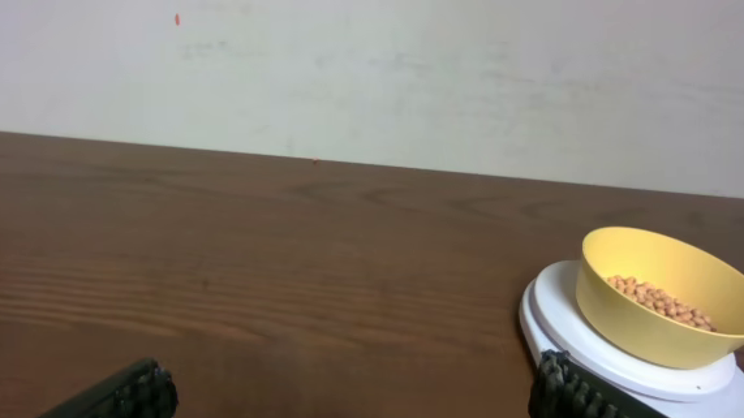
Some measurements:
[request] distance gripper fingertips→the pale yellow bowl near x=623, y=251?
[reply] Around 33.4 cm.
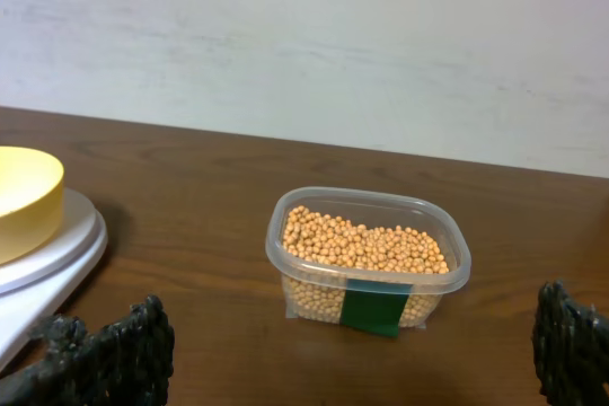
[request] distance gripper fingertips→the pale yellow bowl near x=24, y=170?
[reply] Around 34.0 cm.
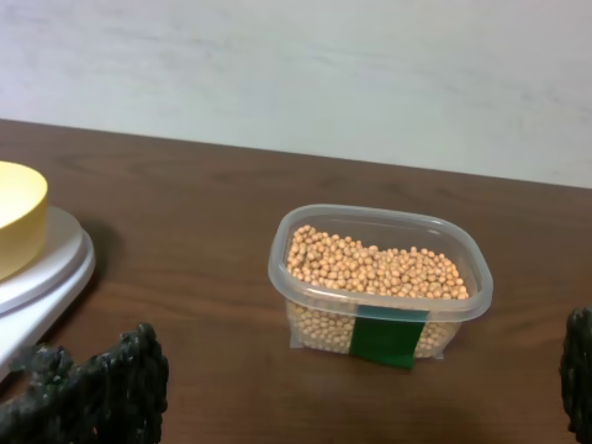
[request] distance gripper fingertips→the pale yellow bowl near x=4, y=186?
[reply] Around 34.0 cm.
